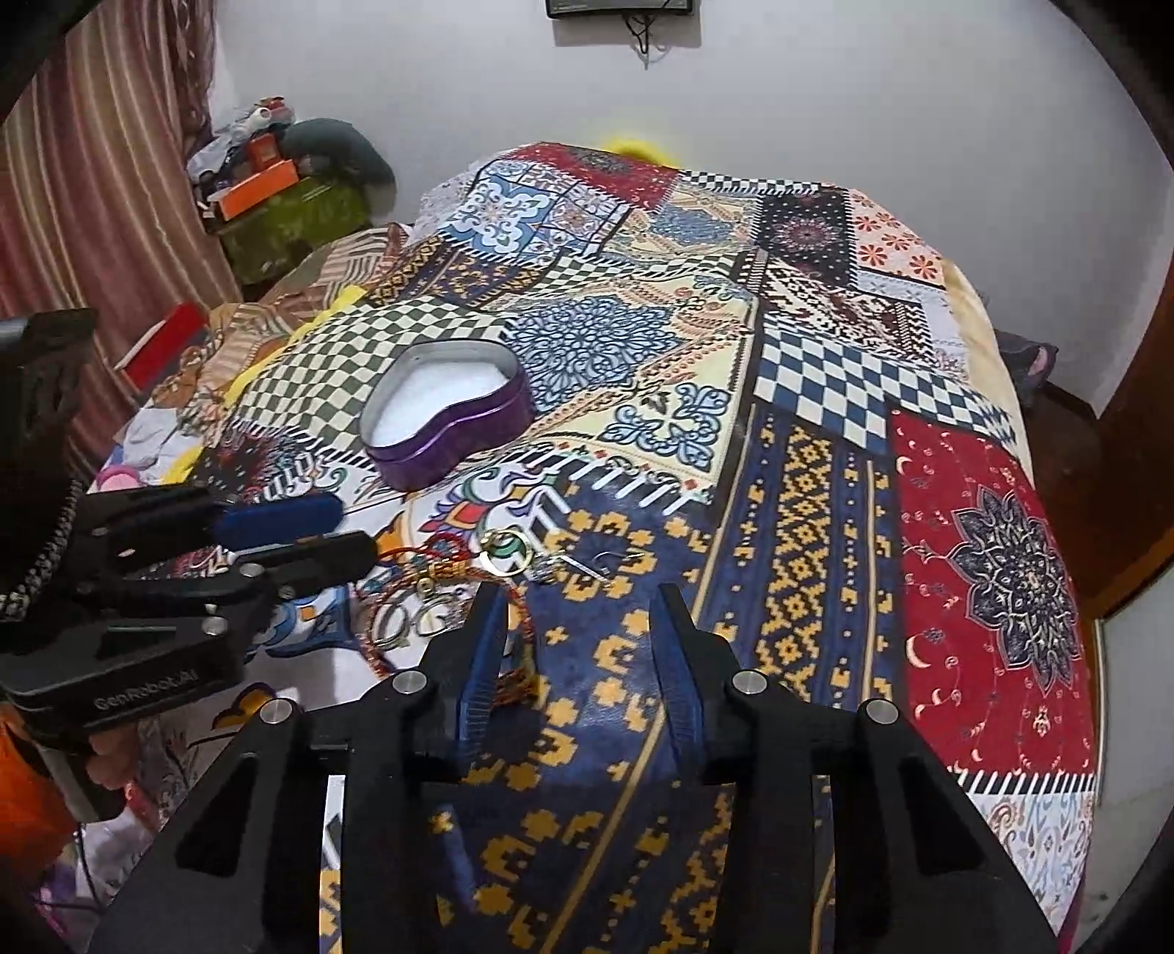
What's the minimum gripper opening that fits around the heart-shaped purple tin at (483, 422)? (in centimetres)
Probably around 9.8 cm.
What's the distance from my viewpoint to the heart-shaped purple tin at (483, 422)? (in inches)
It's 9.4 in away.
